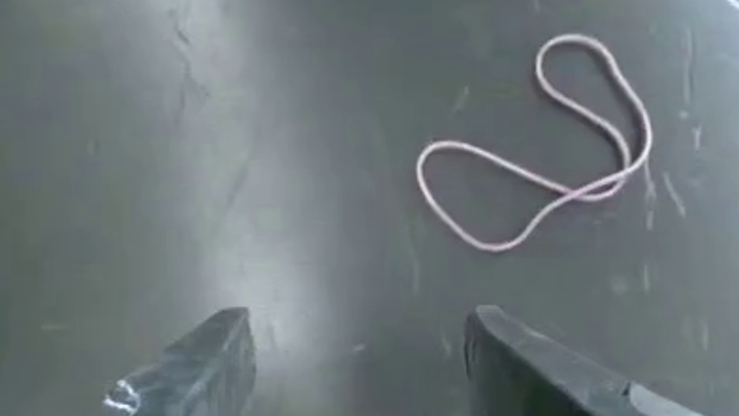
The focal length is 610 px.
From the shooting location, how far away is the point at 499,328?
0.313 ft

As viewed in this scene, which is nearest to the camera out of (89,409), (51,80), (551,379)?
(551,379)

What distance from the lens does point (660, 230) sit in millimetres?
241

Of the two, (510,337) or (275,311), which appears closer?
(510,337)

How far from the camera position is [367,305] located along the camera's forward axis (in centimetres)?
23.4

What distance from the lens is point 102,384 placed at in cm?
22.7

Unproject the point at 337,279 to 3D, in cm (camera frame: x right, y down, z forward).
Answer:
(-1.3, 2.8, 23.7)

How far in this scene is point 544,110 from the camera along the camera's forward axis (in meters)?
0.251

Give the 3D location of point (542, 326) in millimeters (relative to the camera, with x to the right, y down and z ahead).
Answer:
(64, 44, 232)

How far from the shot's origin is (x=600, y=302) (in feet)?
0.770

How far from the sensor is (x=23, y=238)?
0.788 ft

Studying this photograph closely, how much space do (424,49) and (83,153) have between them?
14.9 centimetres

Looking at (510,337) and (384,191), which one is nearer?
(510,337)

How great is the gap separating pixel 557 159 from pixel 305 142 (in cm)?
9.9

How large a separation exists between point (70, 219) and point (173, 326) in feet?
0.209

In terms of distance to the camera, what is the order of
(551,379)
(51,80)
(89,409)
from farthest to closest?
(51,80) > (89,409) > (551,379)

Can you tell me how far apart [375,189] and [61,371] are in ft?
0.473

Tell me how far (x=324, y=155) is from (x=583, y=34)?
0.379ft

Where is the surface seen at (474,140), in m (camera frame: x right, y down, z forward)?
(0.041, -0.027, 0.249)

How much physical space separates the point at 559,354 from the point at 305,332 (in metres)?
0.158

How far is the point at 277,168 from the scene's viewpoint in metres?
0.247

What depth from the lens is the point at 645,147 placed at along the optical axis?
9.74 inches
